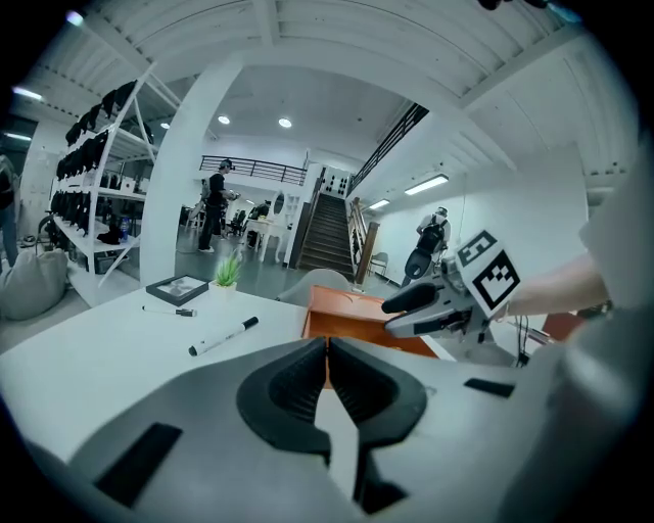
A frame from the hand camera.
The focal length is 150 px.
- i need the depth for the point at (223, 312)
No need to be exact.
- About 30 centimetres.
- I want to know how far the point at (327, 300) is from the camera. No need to be exact.
- About 35 centimetres.
- Identify the one closer to the camera: the point at (431, 234) or the point at (451, 192).
- The point at (431, 234).
- Which of the point at (320, 117) or the point at (267, 331) is the shorter distance from the camera?
- The point at (267, 331).
- More than 30 centimetres between the camera and the point at (235, 299)?
- Yes.
- Give an estimate of the distance between the point at (327, 300) and the point at (320, 117). No need to be exact.
- About 703 centimetres.
- Please determine how far apart the point at (223, 312) and the point at (431, 234) are. No need to be exact.
- About 229 centimetres.
